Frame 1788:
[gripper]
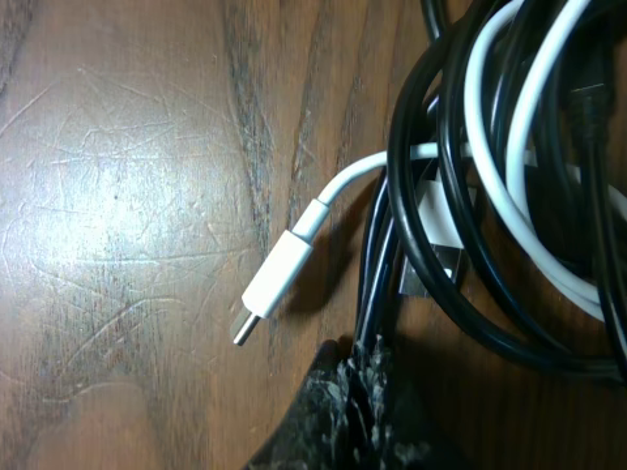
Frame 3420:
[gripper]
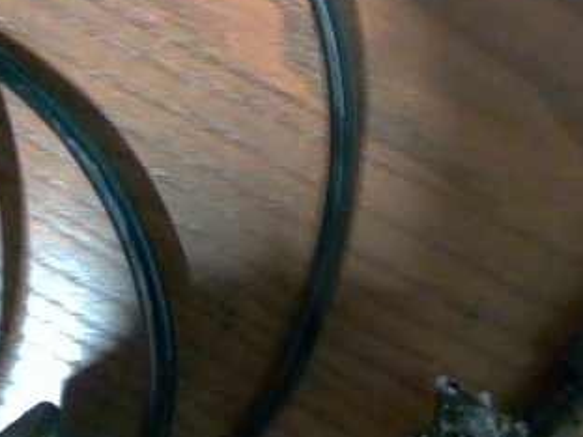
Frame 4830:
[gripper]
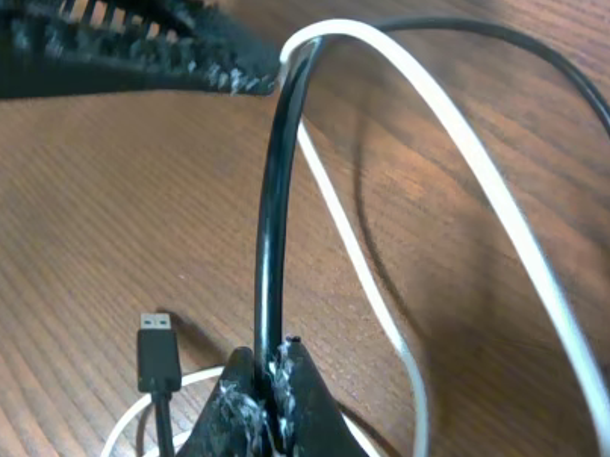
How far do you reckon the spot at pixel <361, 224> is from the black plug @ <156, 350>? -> Approximately 9.3 cm.
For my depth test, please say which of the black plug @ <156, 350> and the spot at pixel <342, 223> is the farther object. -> Probably the spot at pixel <342, 223>.
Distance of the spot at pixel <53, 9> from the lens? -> The depth is 10.5 cm.
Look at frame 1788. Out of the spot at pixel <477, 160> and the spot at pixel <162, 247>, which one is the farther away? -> That would be the spot at pixel <162, 247>.
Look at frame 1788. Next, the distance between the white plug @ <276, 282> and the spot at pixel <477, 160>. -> Straight line: 4.9 cm.
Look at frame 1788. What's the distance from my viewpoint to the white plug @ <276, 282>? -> About 9.4 cm from the camera.
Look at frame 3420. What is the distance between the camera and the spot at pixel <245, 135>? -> Approximately 9.8 cm.
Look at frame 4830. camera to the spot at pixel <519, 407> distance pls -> Somewhere near 16.9 cm.
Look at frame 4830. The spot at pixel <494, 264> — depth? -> Estimated at 18.8 cm.
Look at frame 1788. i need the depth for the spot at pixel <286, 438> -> Maybe 6.1 cm.
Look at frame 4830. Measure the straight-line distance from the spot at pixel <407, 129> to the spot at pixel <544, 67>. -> That's roughly 6.3 cm.
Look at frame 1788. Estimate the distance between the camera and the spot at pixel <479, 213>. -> Depth: 8.9 cm.
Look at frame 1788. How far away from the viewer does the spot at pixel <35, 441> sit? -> 11.0 cm from the camera.
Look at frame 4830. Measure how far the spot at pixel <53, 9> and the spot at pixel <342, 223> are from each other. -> Around 13.0 cm.
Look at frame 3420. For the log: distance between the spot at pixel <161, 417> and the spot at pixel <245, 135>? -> I get 4.7 cm.
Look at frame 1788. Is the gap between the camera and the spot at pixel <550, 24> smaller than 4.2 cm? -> no
